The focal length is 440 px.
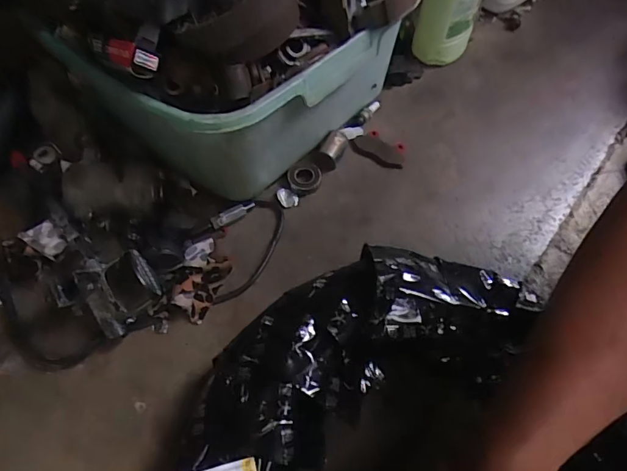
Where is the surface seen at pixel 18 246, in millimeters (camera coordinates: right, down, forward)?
(-305, 11, 460)

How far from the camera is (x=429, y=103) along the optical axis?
0.63m

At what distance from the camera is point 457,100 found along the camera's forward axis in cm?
64.7

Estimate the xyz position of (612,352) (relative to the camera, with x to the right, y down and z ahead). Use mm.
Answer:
(171, 67, 254)

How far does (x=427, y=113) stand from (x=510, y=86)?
0.17 m

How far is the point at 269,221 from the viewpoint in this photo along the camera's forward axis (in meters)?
0.52

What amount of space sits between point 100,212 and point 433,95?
47.5 centimetres

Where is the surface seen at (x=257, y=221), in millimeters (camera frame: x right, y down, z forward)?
(-67, -17, 526)

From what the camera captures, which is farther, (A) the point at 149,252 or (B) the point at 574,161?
(B) the point at 574,161

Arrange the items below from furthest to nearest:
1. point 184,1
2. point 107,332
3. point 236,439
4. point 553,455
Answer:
point 107,332 → point 184,1 → point 236,439 → point 553,455

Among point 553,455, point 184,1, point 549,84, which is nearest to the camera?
point 553,455

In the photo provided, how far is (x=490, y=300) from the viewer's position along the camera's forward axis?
39.2cm

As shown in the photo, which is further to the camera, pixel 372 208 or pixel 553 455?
pixel 372 208

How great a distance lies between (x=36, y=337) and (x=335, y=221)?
1.102 ft

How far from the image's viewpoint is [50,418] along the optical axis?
411 mm

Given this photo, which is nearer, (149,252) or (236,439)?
(236,439)

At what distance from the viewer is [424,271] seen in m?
0.37

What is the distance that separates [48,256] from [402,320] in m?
0.38

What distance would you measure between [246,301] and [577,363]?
0.31m

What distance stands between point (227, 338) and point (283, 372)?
13.6 cm

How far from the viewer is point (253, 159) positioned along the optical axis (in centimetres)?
47.6

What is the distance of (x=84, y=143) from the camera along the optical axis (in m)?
0.50

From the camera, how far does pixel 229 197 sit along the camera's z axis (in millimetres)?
525
